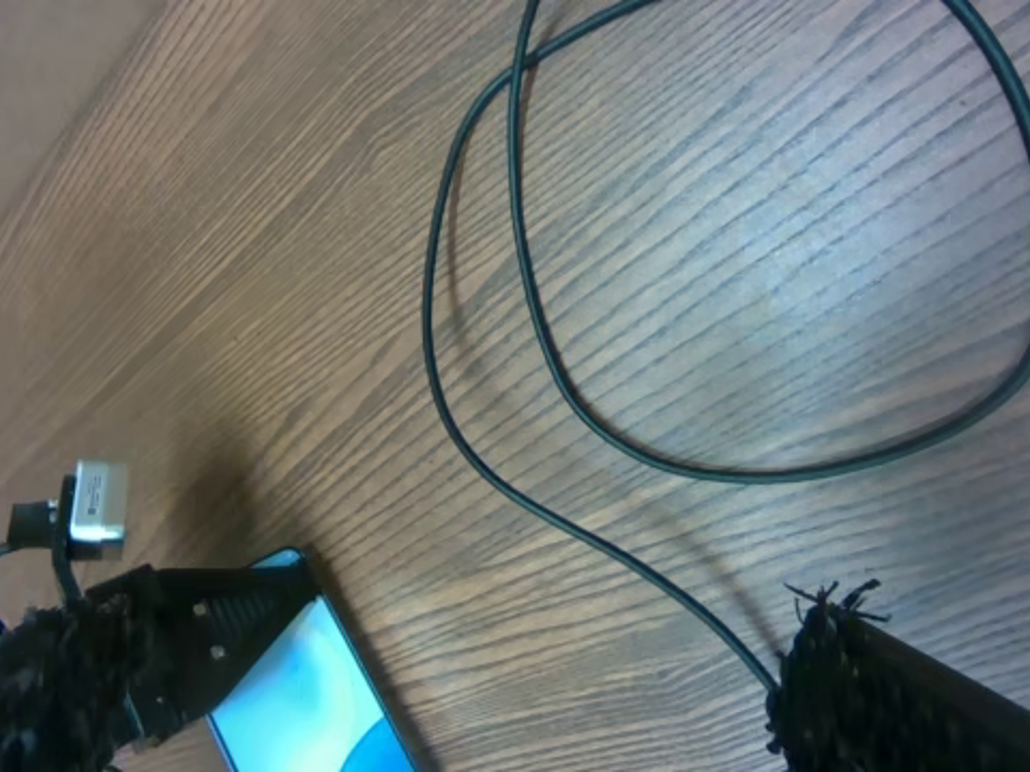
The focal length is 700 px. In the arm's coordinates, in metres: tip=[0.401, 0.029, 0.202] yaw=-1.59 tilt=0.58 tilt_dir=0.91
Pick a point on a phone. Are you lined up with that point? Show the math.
Phone: pixel (301, 719)
Going straight down, the gripper lands at: (710, 425)
Gap right in the picture ~ -0.185 m
Gap up in the picture ~ -0.159 m
Picture right, in the arm's axes = (cos(yaw), sin(yaw)) = (cos(-1.59), sin(-1.59)) = (-0.019, -1.000)
Picture up, in the arm's axes = (-sin(yaw), cos(yaw)) = (1.000, -0.019)
Move = gap right * picture right + gap up * picture up = -0.185 * (-0.019, -1.000) + (-0.159) * (1.000, -0.019) = (-0.155, 0.188) m
Target = tip + move = (0.401, 0.029) + (-0.155, 0.188) = (0.246, 0.217) m
Distance to move = sqrt((-0.155)**2 + 0.188**2) = 0.244 m
Lined up (within 0.02 m)? 0.244 >= 0.02, so no
